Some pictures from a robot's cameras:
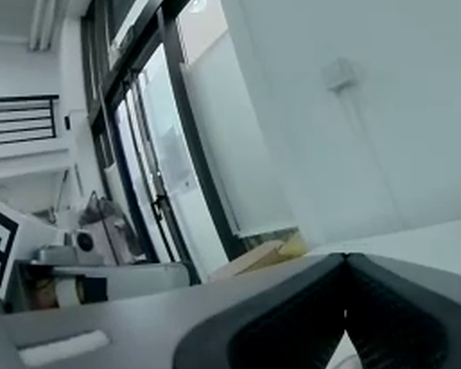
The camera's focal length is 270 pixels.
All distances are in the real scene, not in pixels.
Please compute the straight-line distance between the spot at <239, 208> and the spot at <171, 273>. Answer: about 63.2 in
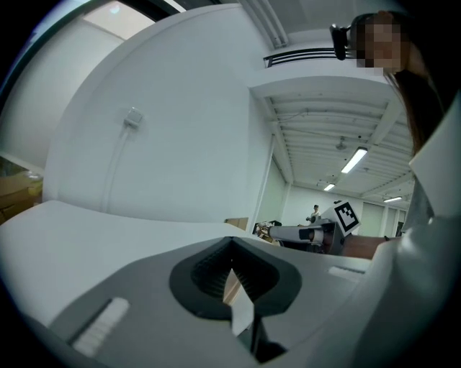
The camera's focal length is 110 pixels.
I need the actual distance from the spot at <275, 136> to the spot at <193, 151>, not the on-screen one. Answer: about 77.0 in
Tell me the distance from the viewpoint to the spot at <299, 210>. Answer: about 167.9 in
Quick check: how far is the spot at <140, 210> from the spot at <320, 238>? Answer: about 31.0 in
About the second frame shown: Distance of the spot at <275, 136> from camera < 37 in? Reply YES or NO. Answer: NO
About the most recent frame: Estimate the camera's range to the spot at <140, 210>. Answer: about 20.4 in
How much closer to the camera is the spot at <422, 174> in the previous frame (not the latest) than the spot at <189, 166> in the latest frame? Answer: 5.9 in
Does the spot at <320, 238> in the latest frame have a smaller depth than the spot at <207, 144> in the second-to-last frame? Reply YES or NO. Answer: YES
